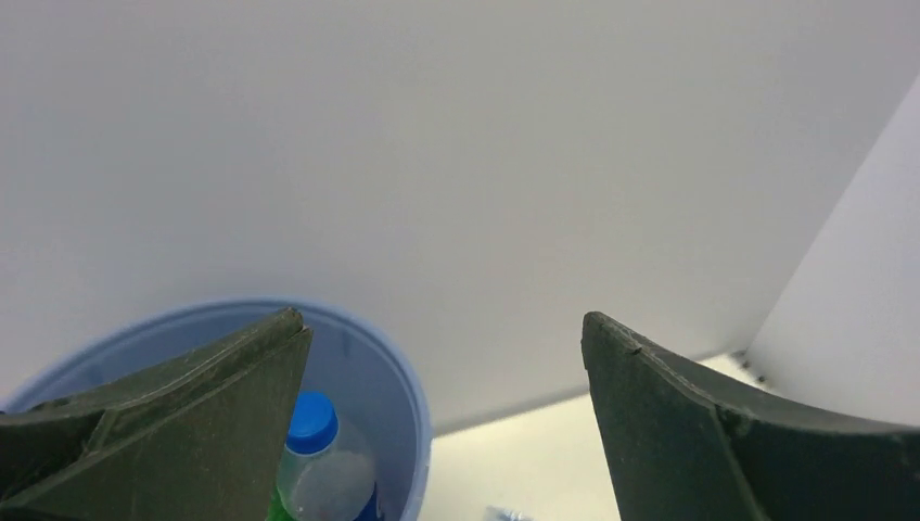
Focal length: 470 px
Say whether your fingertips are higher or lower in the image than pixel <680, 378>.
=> higher
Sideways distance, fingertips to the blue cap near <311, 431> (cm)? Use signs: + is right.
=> -7.3
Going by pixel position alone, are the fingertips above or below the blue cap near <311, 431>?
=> above
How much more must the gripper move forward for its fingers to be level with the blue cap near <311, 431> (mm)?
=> 8
